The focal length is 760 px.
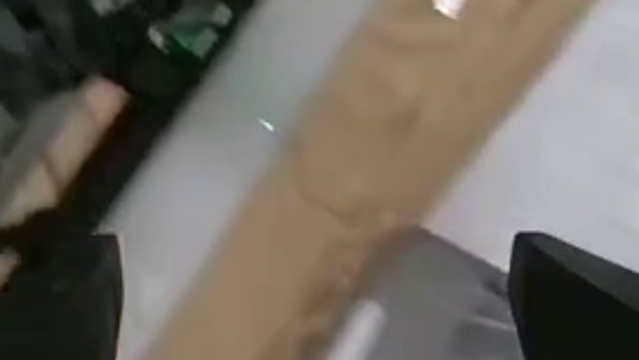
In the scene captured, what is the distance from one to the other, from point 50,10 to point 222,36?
249 mm

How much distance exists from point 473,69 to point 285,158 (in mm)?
146

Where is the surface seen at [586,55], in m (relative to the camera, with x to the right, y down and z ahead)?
(0.140, -0.067, 0.414)

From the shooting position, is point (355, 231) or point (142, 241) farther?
point (142, 241)

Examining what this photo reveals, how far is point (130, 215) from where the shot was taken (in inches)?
25.41

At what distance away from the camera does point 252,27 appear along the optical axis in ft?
2.064

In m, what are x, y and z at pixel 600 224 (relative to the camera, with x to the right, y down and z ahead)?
(0.132, 0.020, 0.375)

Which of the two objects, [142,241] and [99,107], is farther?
[99,107]

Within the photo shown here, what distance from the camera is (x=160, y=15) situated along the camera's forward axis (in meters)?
0.458

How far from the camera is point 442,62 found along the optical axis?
470 millimetres

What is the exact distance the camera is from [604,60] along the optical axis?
0.405m

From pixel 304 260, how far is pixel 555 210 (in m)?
0.158

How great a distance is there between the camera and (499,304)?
0.393 m

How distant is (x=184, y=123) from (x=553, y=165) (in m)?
0.338

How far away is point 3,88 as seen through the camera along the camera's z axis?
1.338ft

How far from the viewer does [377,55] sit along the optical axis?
50.5cm

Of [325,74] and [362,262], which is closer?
[362,262]

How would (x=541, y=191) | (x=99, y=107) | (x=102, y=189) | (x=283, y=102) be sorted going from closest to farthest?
1. (x=541, y=191)
2. (x=283, y=102)
3. (x=102, y=189)
4. (x=99, y=107)

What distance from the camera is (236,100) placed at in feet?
1.987

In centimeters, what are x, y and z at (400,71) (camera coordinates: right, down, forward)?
(5.0, -6.9, 48.7)

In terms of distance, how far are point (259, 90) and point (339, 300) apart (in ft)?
0.664

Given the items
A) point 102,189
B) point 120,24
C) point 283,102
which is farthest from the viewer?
point 102,189

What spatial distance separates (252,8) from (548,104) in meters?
0.304
